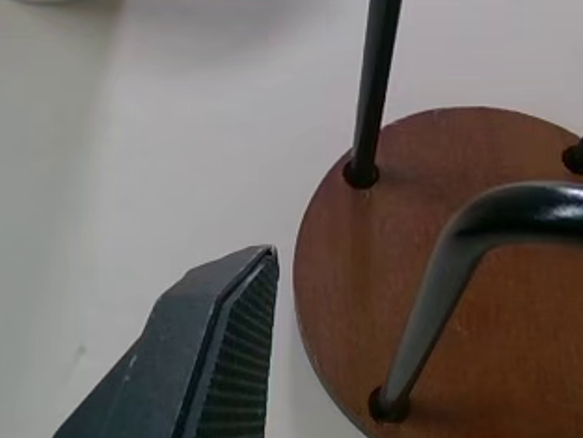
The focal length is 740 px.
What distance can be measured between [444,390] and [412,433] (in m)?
0.01

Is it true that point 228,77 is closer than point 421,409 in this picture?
No

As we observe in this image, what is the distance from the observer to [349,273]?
0.20m

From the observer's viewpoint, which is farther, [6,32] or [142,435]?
[6,32]

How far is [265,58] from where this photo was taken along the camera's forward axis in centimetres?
23.8

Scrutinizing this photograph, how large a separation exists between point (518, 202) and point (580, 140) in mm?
136

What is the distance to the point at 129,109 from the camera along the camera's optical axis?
22.8 cm

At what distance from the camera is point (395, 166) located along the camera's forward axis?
0.700 feet

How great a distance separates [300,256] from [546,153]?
81 millimetres

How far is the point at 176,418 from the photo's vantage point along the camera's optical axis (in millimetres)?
67

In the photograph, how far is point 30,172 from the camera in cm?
21.6

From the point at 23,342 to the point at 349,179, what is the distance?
95mm

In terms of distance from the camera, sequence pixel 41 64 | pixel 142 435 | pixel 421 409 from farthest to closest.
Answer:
pixel 41 64 > pixel 421 409 > pixel 142 435

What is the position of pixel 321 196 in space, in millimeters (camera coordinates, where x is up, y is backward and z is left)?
(6, -209, -9)

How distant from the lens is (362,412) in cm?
18.3

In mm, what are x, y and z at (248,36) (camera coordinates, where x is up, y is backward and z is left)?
(60, -242, 14)

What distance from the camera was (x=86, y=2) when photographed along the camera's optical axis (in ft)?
0.81
